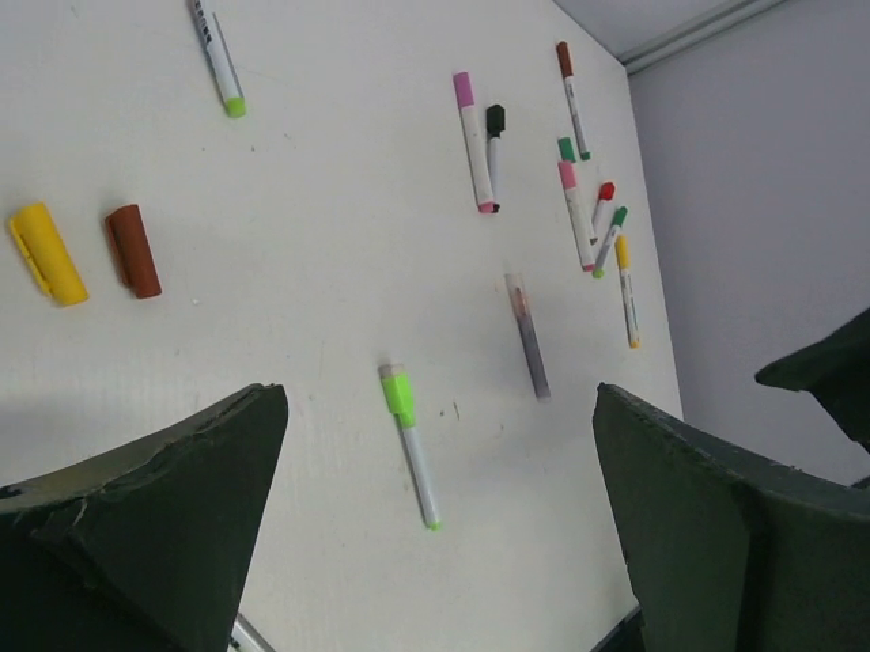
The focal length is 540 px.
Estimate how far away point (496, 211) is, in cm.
46.6
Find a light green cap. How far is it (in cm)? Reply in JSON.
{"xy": [394, 379], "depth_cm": 33.8}
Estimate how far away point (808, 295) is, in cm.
68.8
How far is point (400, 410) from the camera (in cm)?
34.0
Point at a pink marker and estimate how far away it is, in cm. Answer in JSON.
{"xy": [476, 139], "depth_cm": 45.2}
